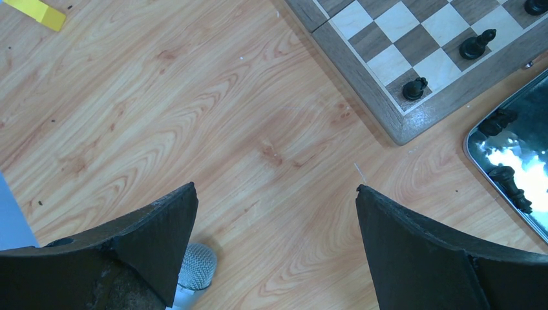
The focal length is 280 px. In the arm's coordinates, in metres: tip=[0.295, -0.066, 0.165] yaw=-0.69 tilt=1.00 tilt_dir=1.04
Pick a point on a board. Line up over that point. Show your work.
Board: pixel (389, 41)
Spot straight below the gripper: (311, 187)
Offset right in the image ≈ 0.079 m
Offset up in the image ≈ 0.140 m
Image right, in the arm's axes = (cos(yaw), sin(yaw)) = (cos(-0.69), sin(-0.69)) = (0.771, -0.637)
Image up, in the arm's axes = (-sin(yaw), cos(yaw)) = (0.637, 0.771)
Move = offset right * image right + offset up * image up = 0.079 * (0.771, -0.637) + 0.140 * (0.637, 0.771) = (0.150, 0.058) m
New position = tip + move = (0.295, -0.066) + (0.150, 0.058) = (0.445, -0.008) m
Length of the move = sqrt(0.150^2 + 0.058^2) = 0.161 m
Lined up before the move (within 0.02 m)? 0.161 >= 0.02, so no
